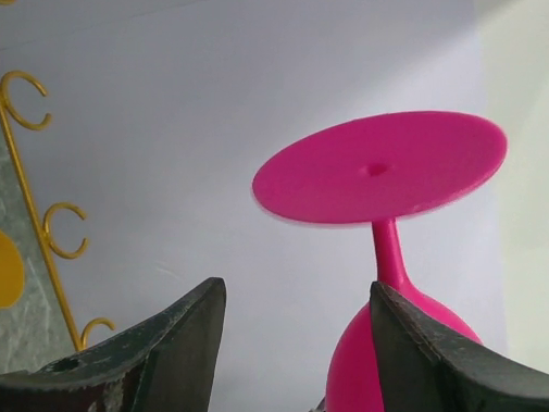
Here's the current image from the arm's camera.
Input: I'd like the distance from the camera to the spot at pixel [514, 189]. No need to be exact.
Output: It's 86 centimeters away.
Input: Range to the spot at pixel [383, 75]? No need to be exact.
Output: Roughly 79 centimeters from the viewpoint.
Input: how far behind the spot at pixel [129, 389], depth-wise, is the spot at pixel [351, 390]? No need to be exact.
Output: Depth difference is 8 centimeters.
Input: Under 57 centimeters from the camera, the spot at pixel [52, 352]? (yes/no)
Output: No
